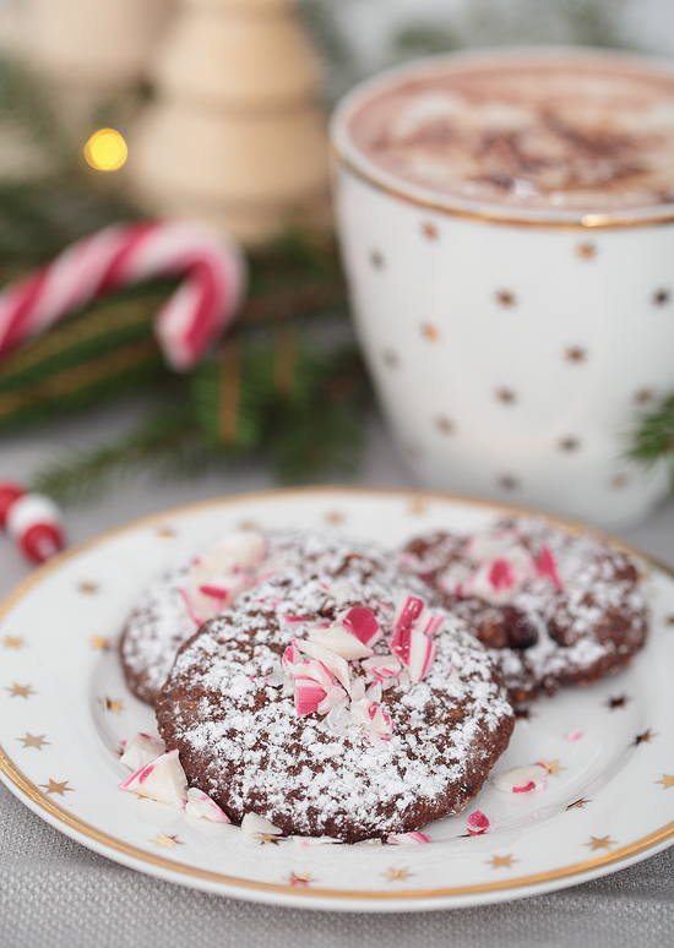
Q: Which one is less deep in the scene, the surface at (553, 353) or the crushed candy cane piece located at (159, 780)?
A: crushed candy cane piece located at (159, 780)
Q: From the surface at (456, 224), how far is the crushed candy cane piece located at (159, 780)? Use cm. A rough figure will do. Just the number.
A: 17
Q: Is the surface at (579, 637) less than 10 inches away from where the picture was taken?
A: No.
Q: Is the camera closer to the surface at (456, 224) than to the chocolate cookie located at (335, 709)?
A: No.
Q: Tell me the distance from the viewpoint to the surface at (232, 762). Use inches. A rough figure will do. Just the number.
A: 12
